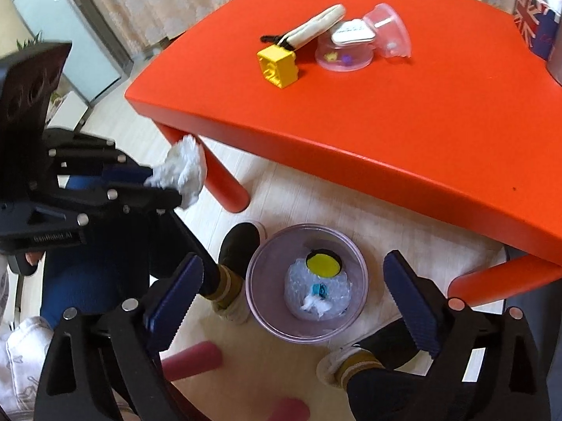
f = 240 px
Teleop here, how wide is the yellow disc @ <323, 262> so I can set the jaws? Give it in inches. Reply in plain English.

Close to 3.0 in.

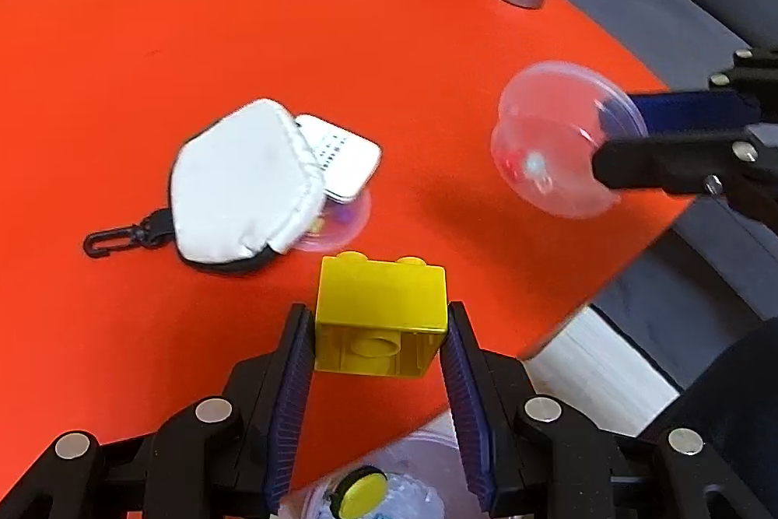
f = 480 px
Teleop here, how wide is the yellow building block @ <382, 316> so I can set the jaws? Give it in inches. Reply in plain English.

Close to 1.2 in.

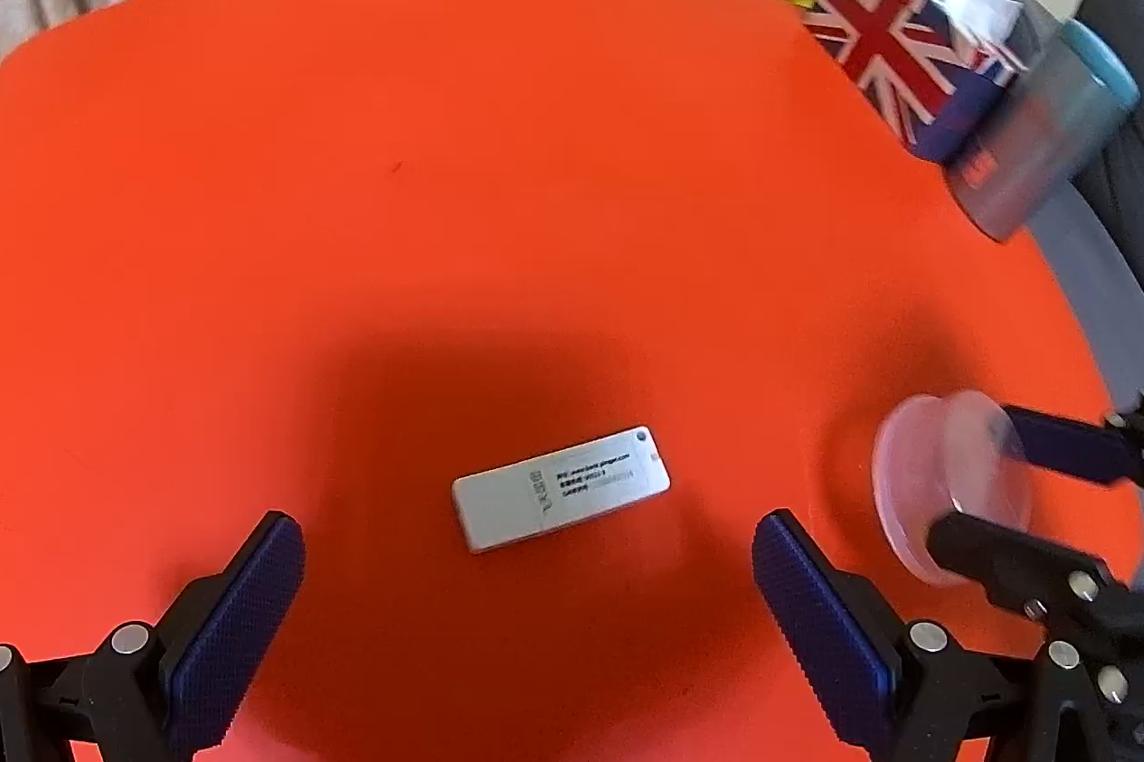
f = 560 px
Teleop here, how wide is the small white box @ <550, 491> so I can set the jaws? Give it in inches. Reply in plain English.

Close to 0.8 in.

